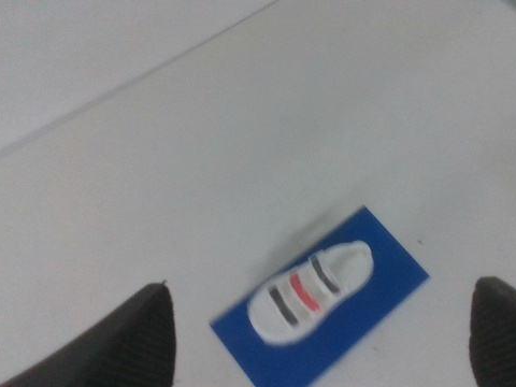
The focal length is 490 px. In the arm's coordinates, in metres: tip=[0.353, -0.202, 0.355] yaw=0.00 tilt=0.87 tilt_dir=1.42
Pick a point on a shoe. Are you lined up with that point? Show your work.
Shoe: pixel (297, 299)
Going straight down, the gripper lands: below the image
Error right in the image ≈ 0.031 m
Error up in the image ≈ 0.081 m
Image right, in the arm's axes = (cos(yaw), sin(yaw)) = (cos(0.00), sin(0.00)) = (1.000, 0.000)
Image up, in the arm's axes = (-sin(yaw), cos(yaw)) = (0.000, 1.000)
Move = error right × image right + error up × image up = 0.031 × (1.000, 0.000) + 0.081 × (0.000, 1.000) = (0.031, 0.081) m
Goal = tip + move = (0.353, -0.202) + (0.031, 0.081) = (0.384, -0.121) m
Distance to move = √(0.031² + 0.081²) = 0.087 m
Lined up (within 0.02 m)? 0.087 ≥ 0.02, so no
